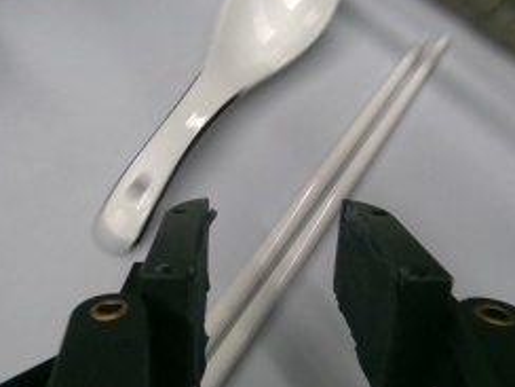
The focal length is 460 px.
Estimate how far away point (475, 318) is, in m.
0.062
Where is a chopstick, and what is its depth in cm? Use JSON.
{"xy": [235, 320], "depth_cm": 13.8}
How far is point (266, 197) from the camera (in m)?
0.155
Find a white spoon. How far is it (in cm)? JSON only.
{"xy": [281, 1], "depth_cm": 17.5}
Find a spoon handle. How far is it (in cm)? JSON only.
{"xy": [140, 189], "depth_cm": 14.7}
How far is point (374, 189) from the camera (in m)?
0.154
